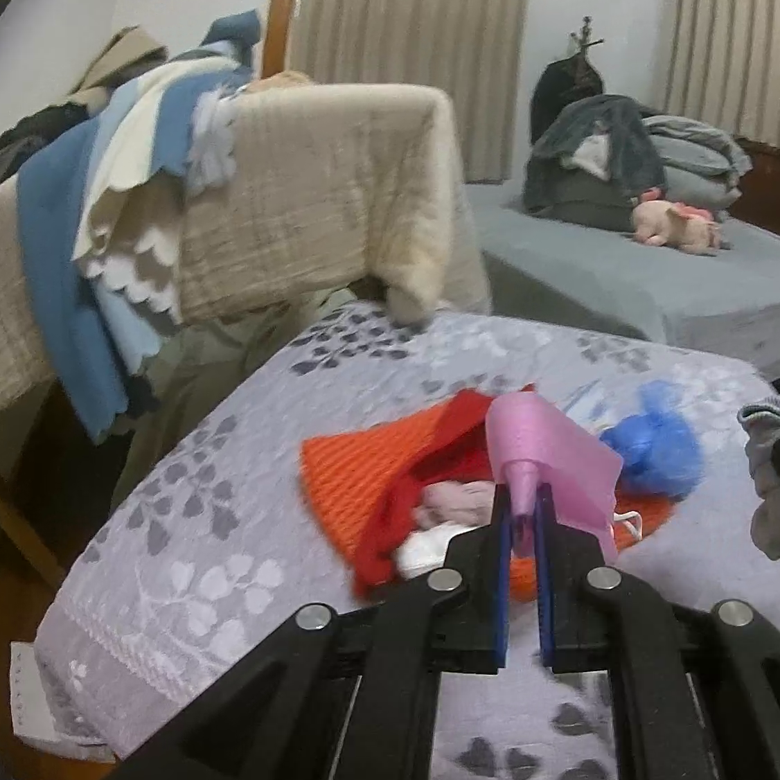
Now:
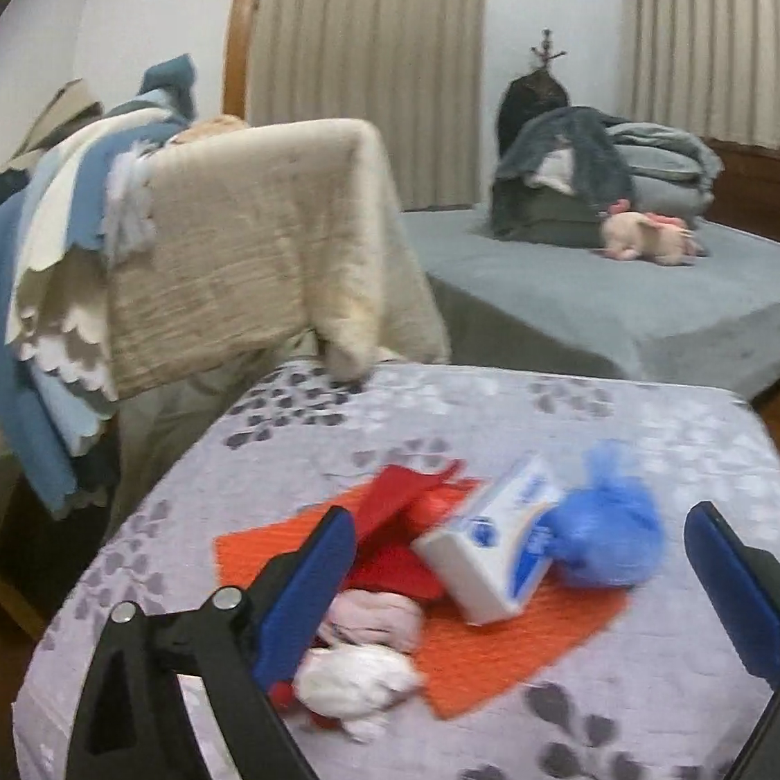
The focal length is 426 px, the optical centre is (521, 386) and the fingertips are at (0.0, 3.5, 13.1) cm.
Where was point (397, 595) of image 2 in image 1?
[489, 483]
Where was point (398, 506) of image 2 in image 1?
[478, 419]
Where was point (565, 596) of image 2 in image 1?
[622, 502]
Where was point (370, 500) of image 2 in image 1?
[451, 413]
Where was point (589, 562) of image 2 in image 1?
[646, 470]
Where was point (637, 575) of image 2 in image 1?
[683, 489]
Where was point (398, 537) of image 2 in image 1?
[478, 445]
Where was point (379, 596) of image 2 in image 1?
[475, 482]
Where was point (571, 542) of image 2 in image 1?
[631, 452]
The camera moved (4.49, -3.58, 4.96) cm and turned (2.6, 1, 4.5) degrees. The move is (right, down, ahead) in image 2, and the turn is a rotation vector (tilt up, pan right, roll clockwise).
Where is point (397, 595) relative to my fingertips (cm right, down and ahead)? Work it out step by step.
Same point in image 1: (489, 483)
Lens distortion: too large to triangulate
Depth by eye ≈ 18.8 cm
Right of the camera ≈ -6.1 cm
Down from the camera ≈ 10.4 cm
From the fingertips = (right, down, depth) - fingertips = (-6.1, 10.4, 18.8) - (0.0, 3.5, 13.1) = (-6.1, 6.9, 5.7) cm
Would closing now pinch that exact spot? no
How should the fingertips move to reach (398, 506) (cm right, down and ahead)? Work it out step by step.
Same point in image 1: (478, 419)
Lens distortion: too large to triangulate
Depth by eye ≈ 22.8 cm
Right of the camera ≈ -6.9 cm
Down from the camera ≈ 6.8 cm
From the fingertips = (right, down, depth) - fingertips = (-6.9, 6.8, 22.8) - (0.0, 3.5, 13.1) = (-6.9, 3.3, 9.7) cm
Would closing now pinch that exact spot? no
